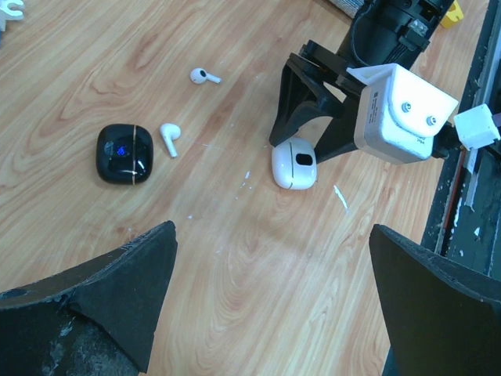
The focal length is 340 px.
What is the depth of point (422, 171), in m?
0.42
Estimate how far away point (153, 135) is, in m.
0.31
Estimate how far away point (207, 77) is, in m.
0.34
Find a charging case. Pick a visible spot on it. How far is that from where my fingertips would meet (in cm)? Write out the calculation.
Where the fingertips would meet: at (272, 230), depth ≈ 14.9 cm
Charging case: at (293, 157), depth ≈ 33.2 cm
Forward = object depth − fingertip depth = 33.2 − 14.9 = 18.3 cm
Right of the fingertips ≈ 1.9 cm
Down from the fingertips ≈ -5.1 cm
Distance = √(forward² + right² + down²) = √(18.3² + 1.9² + (-5.1)²) = 19.1 cm
